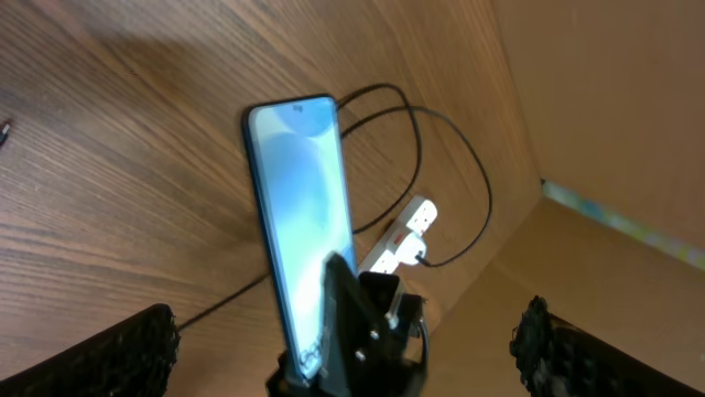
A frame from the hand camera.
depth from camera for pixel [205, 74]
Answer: about 13.1 inches
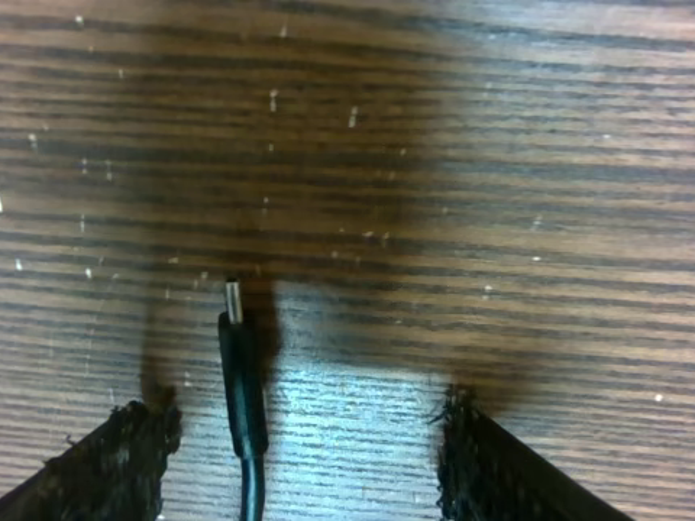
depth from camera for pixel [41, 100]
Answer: about 2.9 inches
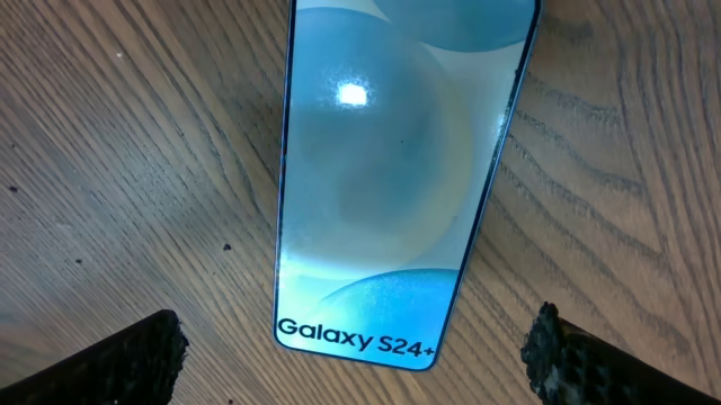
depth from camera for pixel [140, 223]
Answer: about 6.4 inches
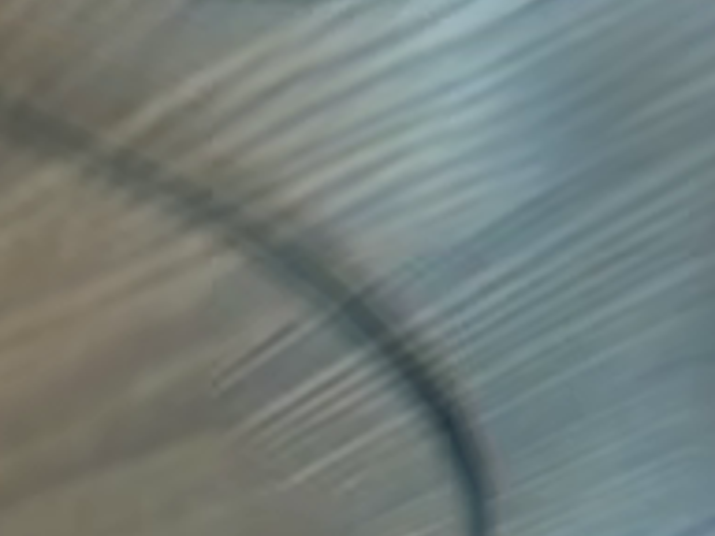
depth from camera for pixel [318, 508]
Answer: about 14.1 inches
